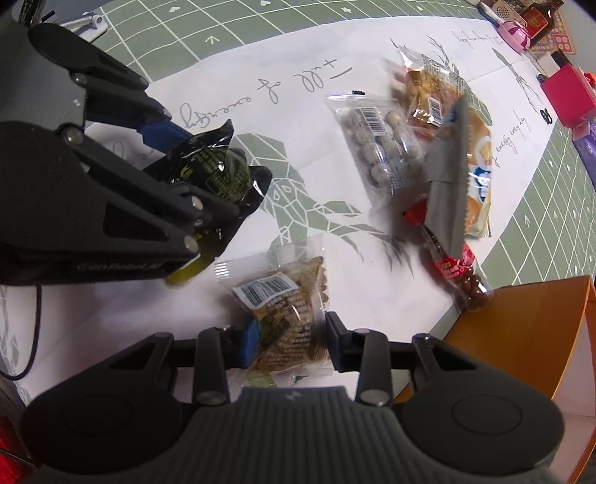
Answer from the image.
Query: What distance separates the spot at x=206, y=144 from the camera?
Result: about 0.14 metres
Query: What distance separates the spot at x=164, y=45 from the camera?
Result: about 0.19 metres
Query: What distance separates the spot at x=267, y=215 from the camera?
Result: about 0.18 metres
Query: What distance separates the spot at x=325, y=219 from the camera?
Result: about 0.19 metres
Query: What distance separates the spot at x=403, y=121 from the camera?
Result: about 0.20 metres
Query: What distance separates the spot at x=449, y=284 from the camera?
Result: about 0.20 metres
